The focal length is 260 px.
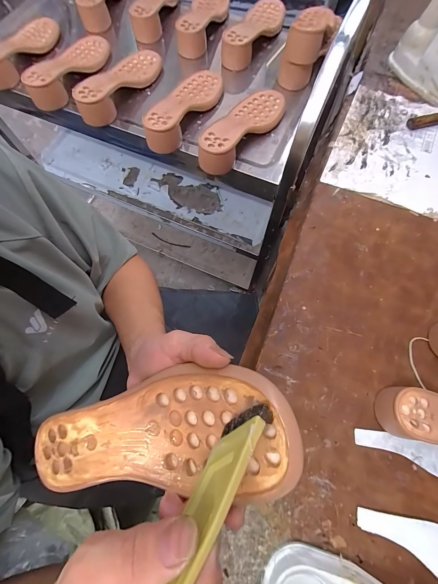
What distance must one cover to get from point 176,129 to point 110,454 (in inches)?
19.58

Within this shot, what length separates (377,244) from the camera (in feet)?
1.558

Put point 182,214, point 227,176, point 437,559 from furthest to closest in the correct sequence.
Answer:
point 182,214 > point 227,176 > point 437,559

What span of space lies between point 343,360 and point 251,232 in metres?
0.465

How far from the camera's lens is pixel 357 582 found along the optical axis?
0.294 meters

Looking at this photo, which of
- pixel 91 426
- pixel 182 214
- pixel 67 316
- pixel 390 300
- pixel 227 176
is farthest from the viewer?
pixel 182 214

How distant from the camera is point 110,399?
22.1 centimetres

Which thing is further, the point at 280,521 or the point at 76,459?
the point at 280,521

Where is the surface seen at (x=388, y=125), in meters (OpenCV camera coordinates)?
(0.366, -0.359, 0.565)

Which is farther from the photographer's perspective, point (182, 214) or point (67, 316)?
point (182, 214)

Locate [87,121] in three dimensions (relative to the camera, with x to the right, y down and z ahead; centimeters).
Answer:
(-26.2, -33.7, 52.0)

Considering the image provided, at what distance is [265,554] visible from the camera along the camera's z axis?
328 millimetres

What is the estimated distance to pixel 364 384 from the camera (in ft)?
1.294

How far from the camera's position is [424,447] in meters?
0.365

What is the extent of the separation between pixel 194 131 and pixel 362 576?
0.726m

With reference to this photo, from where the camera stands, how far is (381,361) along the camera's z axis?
0.406 metres

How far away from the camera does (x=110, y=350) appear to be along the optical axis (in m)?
0.373

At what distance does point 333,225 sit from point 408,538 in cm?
45.9

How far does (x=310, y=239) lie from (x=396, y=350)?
0.750ft

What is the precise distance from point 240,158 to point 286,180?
100 mm

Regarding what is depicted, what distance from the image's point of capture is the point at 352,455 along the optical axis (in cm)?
36.2

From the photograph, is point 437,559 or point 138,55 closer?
point 437,559

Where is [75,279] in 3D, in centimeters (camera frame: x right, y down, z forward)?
(-16.3, -1.4, 29.7)
